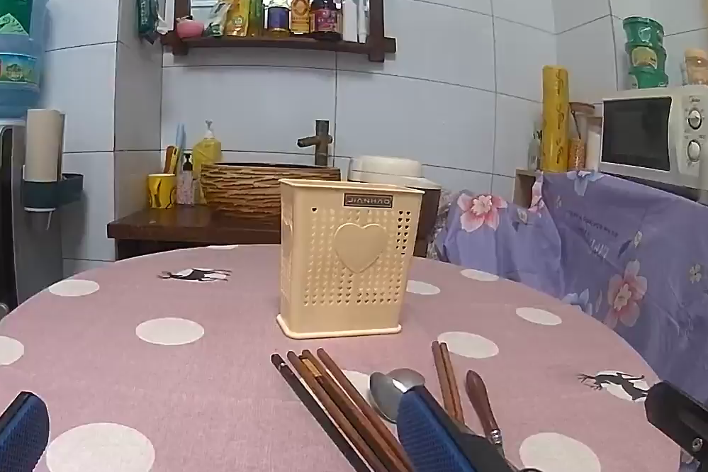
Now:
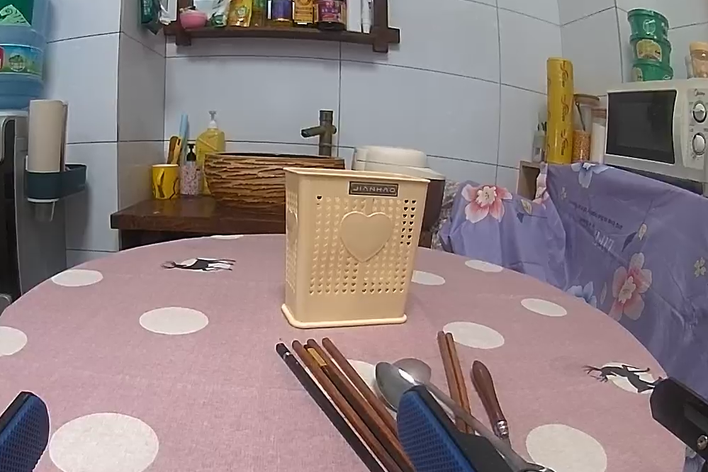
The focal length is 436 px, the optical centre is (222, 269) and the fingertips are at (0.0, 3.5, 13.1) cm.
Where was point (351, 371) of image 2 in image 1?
[345, 381]
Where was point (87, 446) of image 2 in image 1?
[83, 456]
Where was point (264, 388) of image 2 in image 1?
[259, 398]
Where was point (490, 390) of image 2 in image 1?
[484, 399]
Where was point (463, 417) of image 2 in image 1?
[455, 426]
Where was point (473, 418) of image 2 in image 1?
[467, 427]
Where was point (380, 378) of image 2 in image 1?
[375, 388]
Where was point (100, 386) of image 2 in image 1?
[97, 396]
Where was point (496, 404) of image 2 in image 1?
[490, 413]
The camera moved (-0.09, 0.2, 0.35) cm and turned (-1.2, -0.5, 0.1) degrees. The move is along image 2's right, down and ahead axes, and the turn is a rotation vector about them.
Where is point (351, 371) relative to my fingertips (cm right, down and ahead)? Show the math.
In image 1: (345, 381)
Lens distortion: small
Corrected for the turn = (345, 381) rotated by (1.2, 0.5, -0.1) degrees = (349, 371)
Shift in x = 349 - 351 = -2 px, too small to triangulate
Estimated depth ~ 33.4 cm
Right of the camera ~ 10.3 cm
Down from the camera ~ 8.2 cm
Offset = (right, down, depth) - fingertips = (10.3, 8.2, 33.4) - (0.0, 3.5, 13.1) = (10.3, 4.7, 20.3) cm
Between the fingers? no
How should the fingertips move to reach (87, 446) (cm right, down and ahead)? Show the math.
In image 1: (83, 456)
Lens distortion: too large to triangulate
Estimated depth ~ 24.7 cm
Right of the camera ~ -8.5 cm
Down from the camera ~ 11.1 cm
Offset = (right, down, depth) - fingertips = (-8.5, 11.1, 24.7) - (0.0, 3.5, 13.1) = (-8.5, 7.6, 11.6) cm
Between the fingers? no
